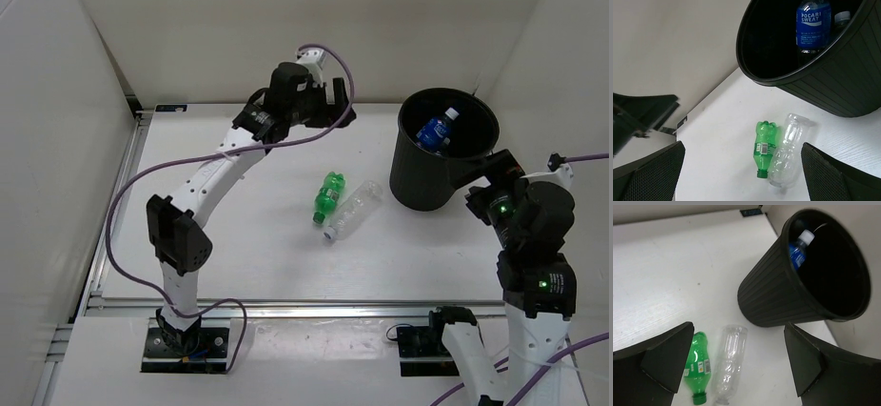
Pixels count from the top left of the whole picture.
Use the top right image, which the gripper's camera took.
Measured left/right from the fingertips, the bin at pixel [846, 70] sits fourteen centimetres to the right.
